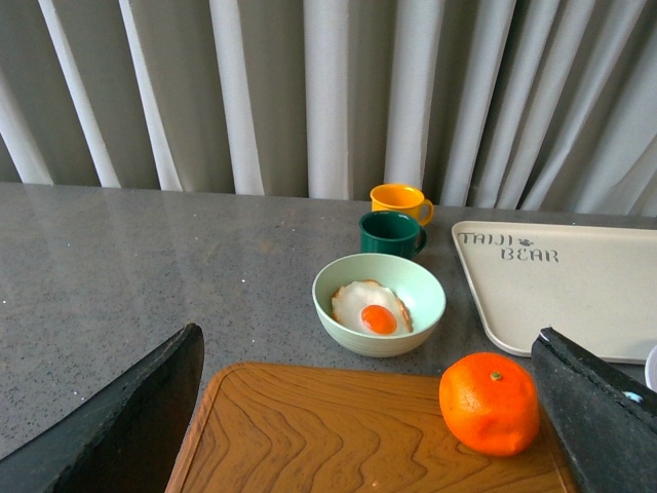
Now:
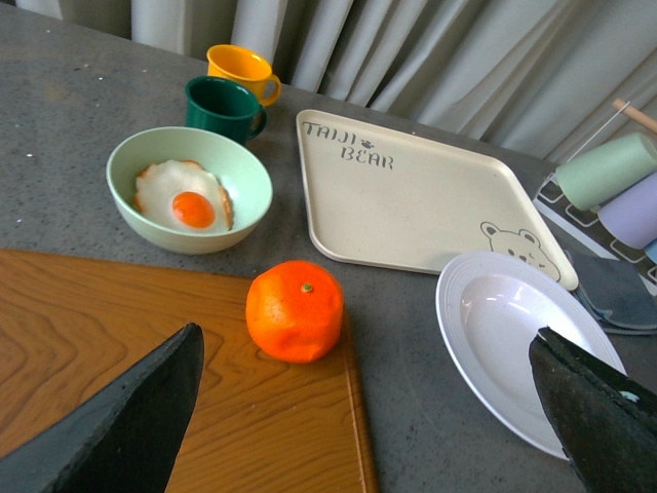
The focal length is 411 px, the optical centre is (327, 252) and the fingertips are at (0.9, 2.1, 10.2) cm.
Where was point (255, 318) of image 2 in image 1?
[450, 408]
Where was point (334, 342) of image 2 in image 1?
[534, 433]
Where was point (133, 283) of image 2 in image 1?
[340, 385]
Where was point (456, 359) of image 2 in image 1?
out of view
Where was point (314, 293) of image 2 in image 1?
[504, 380]
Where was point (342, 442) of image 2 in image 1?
out of view
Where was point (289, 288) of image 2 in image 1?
[478, 377]
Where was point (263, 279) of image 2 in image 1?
[452, 372]
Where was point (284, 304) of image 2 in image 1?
[477, 392]
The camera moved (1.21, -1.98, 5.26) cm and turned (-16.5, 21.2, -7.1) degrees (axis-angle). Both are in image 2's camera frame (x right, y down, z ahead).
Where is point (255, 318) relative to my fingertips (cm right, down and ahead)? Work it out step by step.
In image 1: (450, 408)
Lens distortion: small
Without the rotation = (450, 408) rotated by (16.5, -21.2, 7.1) degrees = (280, 283)
Disparity in y = 283 - 318 = -35 px
Pixels from centre = 283 - 252 = 31 px
Depth = (focal length * move down - pixels from centre * move ahead) / disparity = (411 * (-1.98) - 31 * 5.26) / (-35) = (-813.78 - 163.06) / (-35) = -976.84 / (-35) = 27.9 cm
Right of the camera = (x - centre x) * depth / focal length = (255 - 327) * 27.9 / 411 = -4.9 cm
Down from the camera = (y - centre y) * depth / focal length = (318 - 252) * 27.9 / 411 = 4.5 cm
From the fingertips = (right, down, depth) - fingertips = (-4.9, 4.5, 27.9) - (0.9, 2.1, 10.2) = (-5.8, 2.4, 17.7) cm
Between the fingers? no
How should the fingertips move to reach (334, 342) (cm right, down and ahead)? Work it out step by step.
In image 1: (534, 433)
Lens distortion: small
Without the rotation = (534, 433) rotated by (16.5, -21.2, 7.1) degrees = (345, 305)
Disparity in y = 305 - 342 = -37 px
Pixels from centre = 305 - 252 = 53 px
Depth = (focal length * move down - pixels from centre * move ahead) / disparity = (411 * (-1.98) - 53 * 5.26) / (-37) = (-813.78 - 278.78) / (-37) = -1092.56 / (-37) = 29.5 cm
Right of the camera = (x - centre x) * depth / focal length = (334 - 327) * 29.5 / 411 = 0.5 cm
Down from the camera = (y - centre y) * depth / focal length = (342 - 252) * 29.5 / 411 = 6.5 cm
From the fingertips = (right, down, depth) - fingertips = (0.5, 6.5, 29.5) - (0.9, 2.1, 10.2) = (-0.4, 4.4, 19.3) cm
Between the fingers? no
